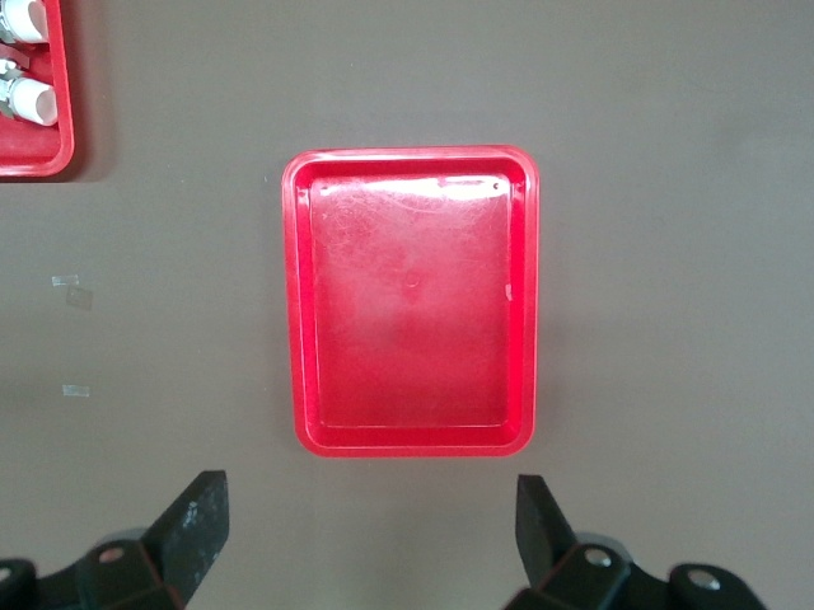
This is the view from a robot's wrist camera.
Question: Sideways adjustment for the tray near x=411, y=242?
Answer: right 1.6 centimetres

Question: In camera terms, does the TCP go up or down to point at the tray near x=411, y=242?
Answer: up

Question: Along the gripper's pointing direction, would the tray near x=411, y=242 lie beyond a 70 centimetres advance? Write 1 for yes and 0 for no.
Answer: 0

